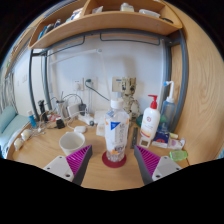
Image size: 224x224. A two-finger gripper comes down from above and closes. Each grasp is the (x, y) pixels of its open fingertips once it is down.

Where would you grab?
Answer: [[53, 125], [66, 121]]

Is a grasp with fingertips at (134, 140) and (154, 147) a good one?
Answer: Yes

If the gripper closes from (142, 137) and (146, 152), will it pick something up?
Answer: No

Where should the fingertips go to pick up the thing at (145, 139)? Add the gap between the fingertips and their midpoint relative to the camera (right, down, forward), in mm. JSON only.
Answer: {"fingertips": [[138, 141], [150, 146]], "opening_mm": 58, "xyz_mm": [129, 133, 322]}

